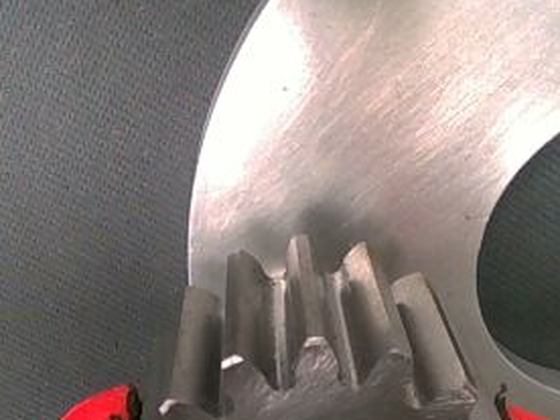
- I'm trying to figure out if the spot at pixel [376, 201] or the spot at pixel [319, 331] is closer to the camera. Which?
[1] the spot at pixel [319, 331]
[2] the spot at pixel [376, 201]
- [1]
- Kindly provide the distance between the spot at pixel [376, 201] and the spot at pixel [378, 297].
[1] 3cm
[2] 2cm
[3] 5cm
- [1]
- please estimate depth for the spot at pixel [173, 272]
[1] 29cm
[2] 42cm
[3] 13cm
[4] 19cm
- [3]
- Of the spot at pixel [350, 165] and the spot at pixel [378, 297], which sits deeper in the scene?
[1] the spot at pixel [378, 297]
[2] the spot at pixel [350, 165]
- [2]
- Is the spot at pixel [514, 220] nearer than 6cm to the camera or not?
[1] Yes
[2] No
- [2]
- Find the distance between the spot at pixel [522, 250] and the camera.
[1] 8cm
[2] 13cm
- [2]
- how far is the spot at pixel [522, 250] from the spot at pixel [173, 272] in real life
[1] 12cm
[2] 6cm
- [2]
- Determine the distance from the spot at pixel [319, 331] to the spot at pixel [514, 220].
[1] 8cm
[2] 5cm
- [2]
